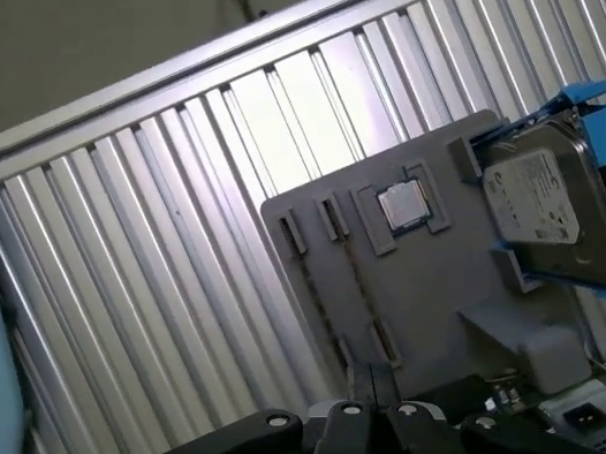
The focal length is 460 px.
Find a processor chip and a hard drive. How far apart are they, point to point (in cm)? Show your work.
Processor chip: pixel (403, 204), depth ~ 35.4 cm
Hard drive: pixel (550, 206), depth ~ 27.2 cm
Offset in the image plane ~ 7.6 cm
Depth offset = 35.4 - 27.2 = 8.2 cm
Distance = sqrt(offset in the image plane**2 + depth offset**2) = sqrt(7.6**2 + 8.2**2) = 11.2 cm
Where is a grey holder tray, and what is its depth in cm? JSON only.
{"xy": [429, 299], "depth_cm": 36.9}
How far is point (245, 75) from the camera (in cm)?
36.6
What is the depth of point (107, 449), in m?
0.375
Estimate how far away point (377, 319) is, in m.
0.361
